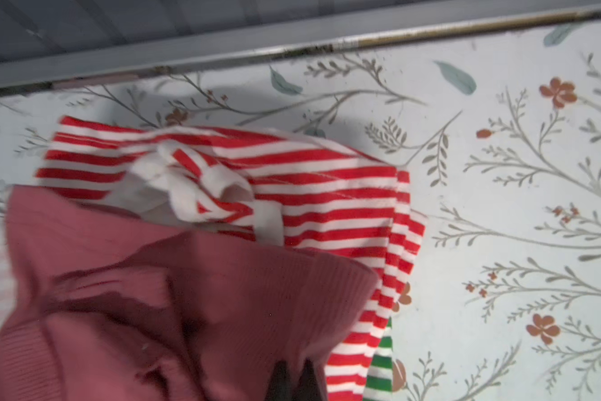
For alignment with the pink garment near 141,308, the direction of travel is left.
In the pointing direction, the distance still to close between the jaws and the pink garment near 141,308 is 3 cm.
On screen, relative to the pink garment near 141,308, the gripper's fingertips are lower.
